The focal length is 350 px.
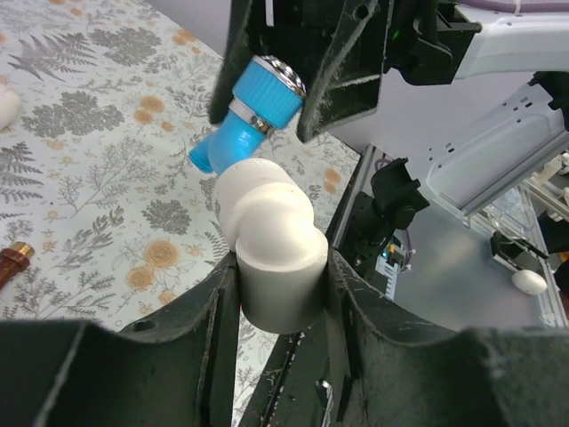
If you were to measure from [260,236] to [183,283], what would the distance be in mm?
333

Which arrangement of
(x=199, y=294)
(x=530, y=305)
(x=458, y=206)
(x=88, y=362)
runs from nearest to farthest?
(x=88, y=362) → (x=199, y=294) → (x=530, y=305) → (x=458, y=206)

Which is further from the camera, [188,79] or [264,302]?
[188,79]

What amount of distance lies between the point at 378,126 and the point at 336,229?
0.342 meters

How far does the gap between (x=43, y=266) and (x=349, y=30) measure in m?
0.368

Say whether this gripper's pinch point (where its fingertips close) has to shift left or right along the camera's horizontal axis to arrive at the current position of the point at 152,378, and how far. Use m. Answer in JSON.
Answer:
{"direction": "left", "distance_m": 0.018}

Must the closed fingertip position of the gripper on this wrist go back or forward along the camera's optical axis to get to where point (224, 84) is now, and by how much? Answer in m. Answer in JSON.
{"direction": "forward", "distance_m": 0.069}

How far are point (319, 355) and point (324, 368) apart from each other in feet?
0.056

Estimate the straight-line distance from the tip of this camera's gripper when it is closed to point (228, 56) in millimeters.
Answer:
146

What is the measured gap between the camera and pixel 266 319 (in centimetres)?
12.6

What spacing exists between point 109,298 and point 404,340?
377 millimetres

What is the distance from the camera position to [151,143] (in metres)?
0.528

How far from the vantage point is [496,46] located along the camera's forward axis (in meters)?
0.335

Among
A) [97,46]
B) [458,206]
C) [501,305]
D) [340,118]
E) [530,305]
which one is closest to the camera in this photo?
[340,118]

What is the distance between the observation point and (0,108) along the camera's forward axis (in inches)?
16.03

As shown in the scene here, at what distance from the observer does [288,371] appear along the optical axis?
41.4 cm

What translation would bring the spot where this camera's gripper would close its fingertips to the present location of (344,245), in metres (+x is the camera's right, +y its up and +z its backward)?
(0.094, -0.032, -0.436)

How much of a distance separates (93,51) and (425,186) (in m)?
0.589

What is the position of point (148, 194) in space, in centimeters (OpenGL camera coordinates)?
(-19.2, 2.7, -47.2)

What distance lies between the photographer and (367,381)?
75 mm

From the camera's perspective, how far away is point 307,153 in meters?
0.708

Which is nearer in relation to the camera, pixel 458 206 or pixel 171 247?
pixel 171 247

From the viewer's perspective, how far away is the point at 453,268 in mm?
705

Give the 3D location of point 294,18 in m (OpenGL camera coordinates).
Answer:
(0.003, 0.141, -0.249)

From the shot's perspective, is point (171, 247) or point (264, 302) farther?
point (171, 247)

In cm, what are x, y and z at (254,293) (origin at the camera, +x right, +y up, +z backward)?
(-1.2, -2.8, -12.3)

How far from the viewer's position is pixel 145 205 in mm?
460
